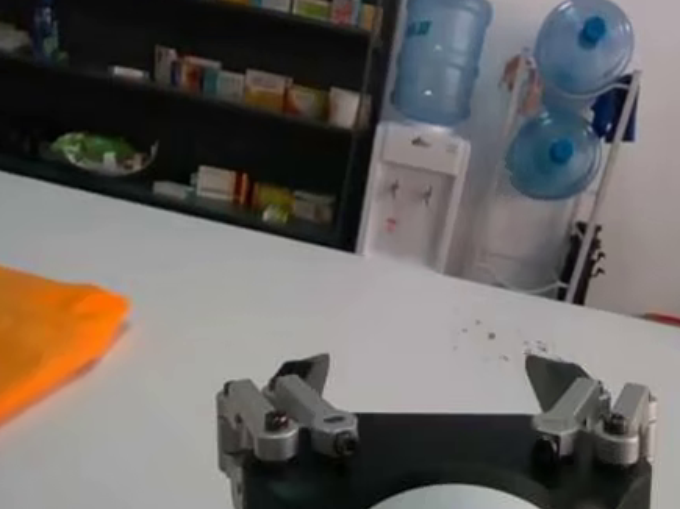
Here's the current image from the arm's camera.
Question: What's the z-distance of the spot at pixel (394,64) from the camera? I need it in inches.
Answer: Its depth is about 67.9 in.

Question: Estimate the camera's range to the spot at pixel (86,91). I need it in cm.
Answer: 209.3 cm or so.

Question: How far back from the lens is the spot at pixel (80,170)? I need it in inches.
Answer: The spot at pixel (80,170) sits about 77.4 in away.

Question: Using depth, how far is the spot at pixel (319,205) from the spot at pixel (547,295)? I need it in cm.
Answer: 90.9 cm or so.

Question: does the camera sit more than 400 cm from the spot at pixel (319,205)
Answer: no

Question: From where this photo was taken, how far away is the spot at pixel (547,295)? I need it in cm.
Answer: Depth: 185.0 cm.

